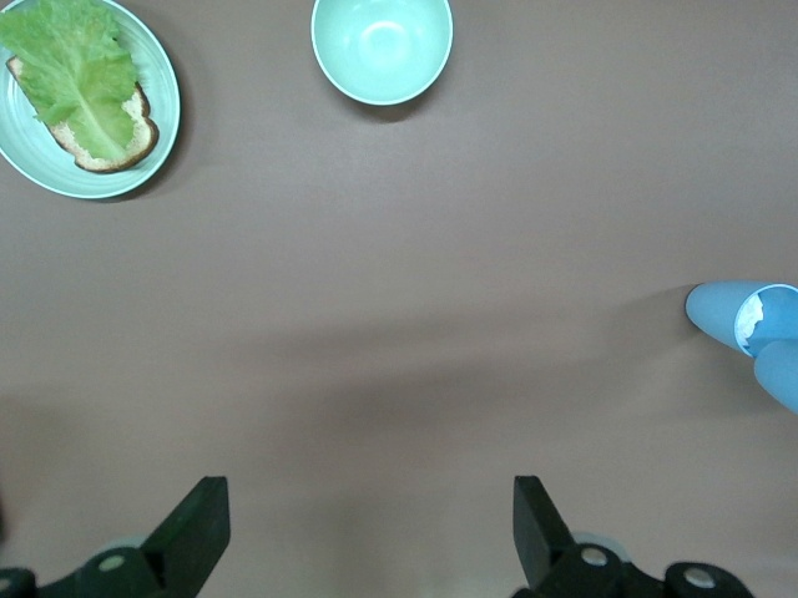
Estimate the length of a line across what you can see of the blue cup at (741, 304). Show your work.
True size ≈ 7.8 cm
Opposite edges: (741, 280), (741, 351)
Size in the image = 351 - 280 = 71 px
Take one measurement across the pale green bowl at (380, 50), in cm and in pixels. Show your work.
True size ≈ 13.2 cm
Opposite edges: (316, 52), (449, 52)
Size in the image = 449 - 316 = 133 px
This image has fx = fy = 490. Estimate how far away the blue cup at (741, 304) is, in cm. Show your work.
Depth = focal length * true size / size in the image = 490 * 7.8 / 71 = 53.8 cm
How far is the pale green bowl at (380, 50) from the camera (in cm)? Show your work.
Depth = focal length * true size / size in the image = 490 * 13.2 / 133 = 48.6 cm
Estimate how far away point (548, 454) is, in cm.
61.0
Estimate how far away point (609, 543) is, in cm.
63.3
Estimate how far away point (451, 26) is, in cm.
50.9
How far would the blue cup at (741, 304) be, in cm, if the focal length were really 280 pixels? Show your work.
Depth = focal length * true size / size in the image = 280 * 7.8 / 71 = 30.8 cm
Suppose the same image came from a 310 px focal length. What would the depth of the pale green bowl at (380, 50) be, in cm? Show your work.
Depth = focal length * true size / size in the image = 310 * 13.2 / 133 = 30.8 cm
